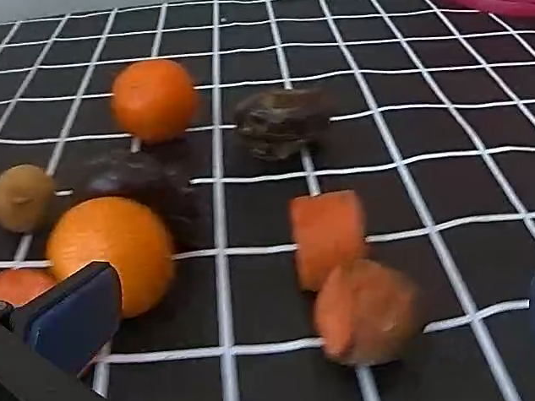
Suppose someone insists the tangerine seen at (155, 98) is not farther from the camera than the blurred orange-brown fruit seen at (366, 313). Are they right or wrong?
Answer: wrong
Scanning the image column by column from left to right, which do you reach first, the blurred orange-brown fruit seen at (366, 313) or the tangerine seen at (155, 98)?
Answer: the tangerine
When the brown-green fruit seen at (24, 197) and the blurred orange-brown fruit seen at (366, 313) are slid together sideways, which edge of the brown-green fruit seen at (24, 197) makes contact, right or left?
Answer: right
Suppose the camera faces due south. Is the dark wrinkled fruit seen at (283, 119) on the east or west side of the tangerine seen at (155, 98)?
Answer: west
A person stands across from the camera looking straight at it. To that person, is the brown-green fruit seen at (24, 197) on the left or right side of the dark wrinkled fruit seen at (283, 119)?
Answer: right
